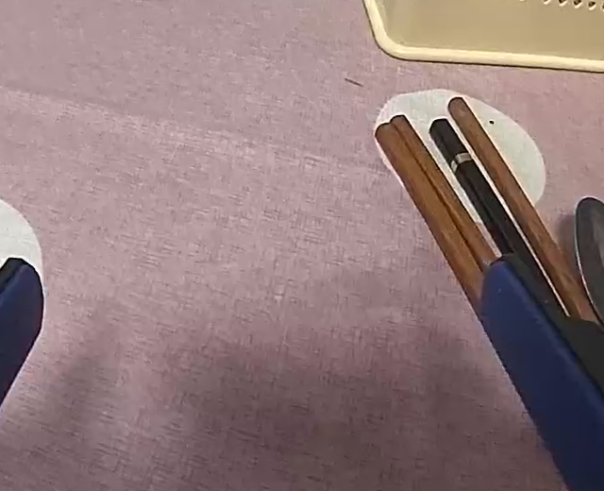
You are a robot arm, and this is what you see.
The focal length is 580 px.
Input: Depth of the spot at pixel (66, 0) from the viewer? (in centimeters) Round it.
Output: 25 centimeters.
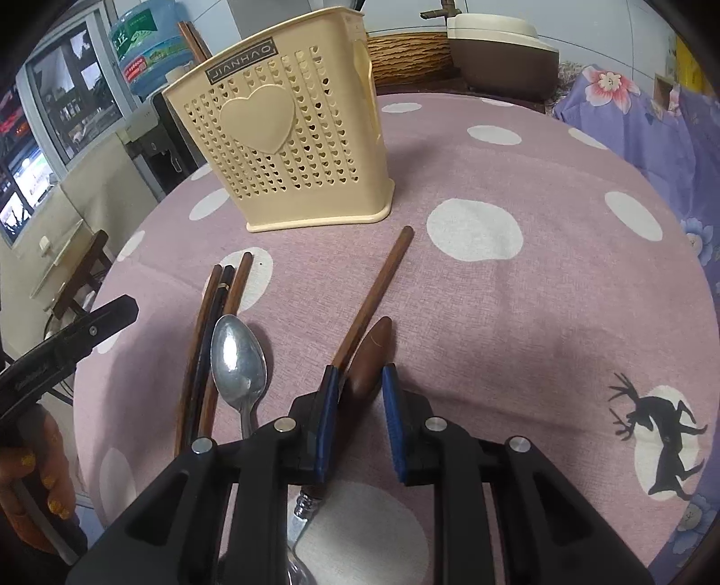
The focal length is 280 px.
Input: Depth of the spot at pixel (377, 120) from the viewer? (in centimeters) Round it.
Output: 17 centimeters.
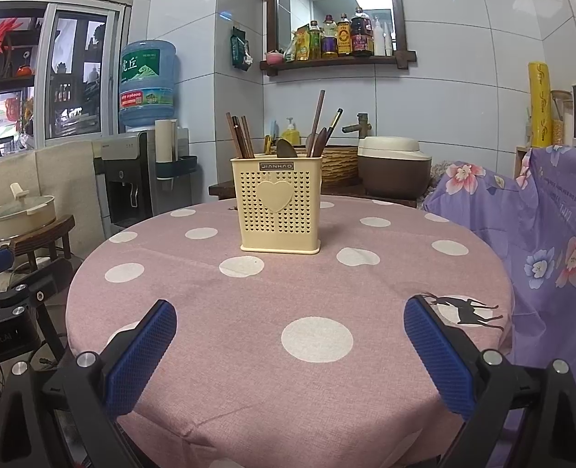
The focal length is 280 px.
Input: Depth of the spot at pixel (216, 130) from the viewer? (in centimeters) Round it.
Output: 110 centimeters.
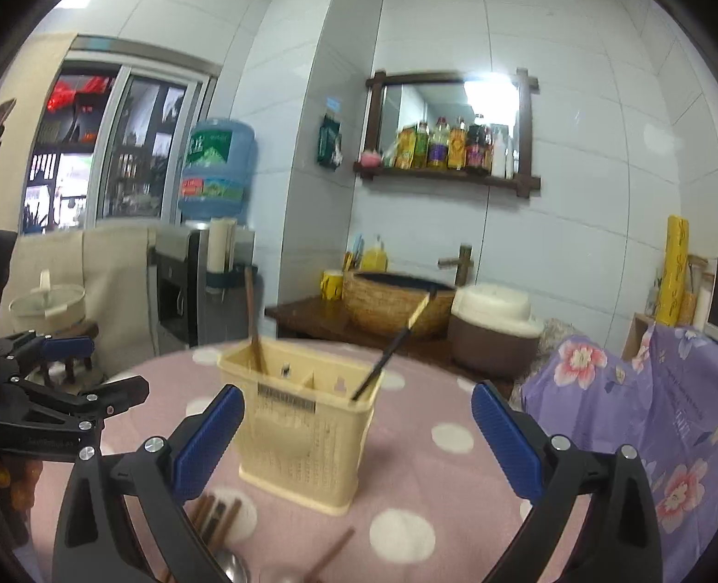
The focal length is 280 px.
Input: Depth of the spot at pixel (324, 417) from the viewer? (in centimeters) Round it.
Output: 20 centimeters.
